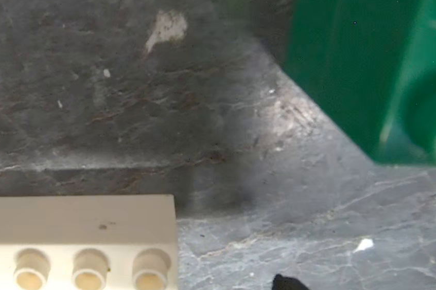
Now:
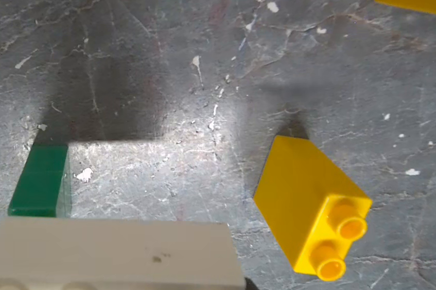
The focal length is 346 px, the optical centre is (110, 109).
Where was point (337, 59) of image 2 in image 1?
out of view
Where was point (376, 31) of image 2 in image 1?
out of view
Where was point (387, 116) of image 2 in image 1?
out of view
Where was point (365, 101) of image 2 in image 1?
out of view
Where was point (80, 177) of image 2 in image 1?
out of view
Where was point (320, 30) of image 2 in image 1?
out of view
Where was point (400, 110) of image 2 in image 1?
out of view
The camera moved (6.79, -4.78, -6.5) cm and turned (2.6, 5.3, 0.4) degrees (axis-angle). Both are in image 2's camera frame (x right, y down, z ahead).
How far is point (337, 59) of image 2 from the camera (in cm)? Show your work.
Same point in image 1: out of view, so can't triangulate
Depth by eye: about 13.1 cm
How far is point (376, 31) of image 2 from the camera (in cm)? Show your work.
Same point in image 1: out of view, so can't triangulate
Depth by eye: about 12.8 cm
